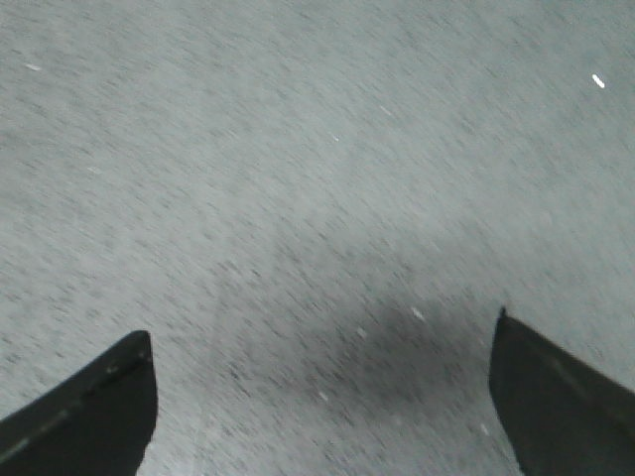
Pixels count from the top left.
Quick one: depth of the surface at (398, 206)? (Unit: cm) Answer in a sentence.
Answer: From the viewpoint of this photo, the surface at (398, 206) is 33.7cm away.
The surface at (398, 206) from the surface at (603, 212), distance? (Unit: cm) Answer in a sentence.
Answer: The distance from the surface at (398, 206) to the surface at (603, 212) is 14.9cm.
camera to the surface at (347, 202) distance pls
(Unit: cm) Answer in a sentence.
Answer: The photo places the surface at (347, 202) at a depth of 33.4cm.
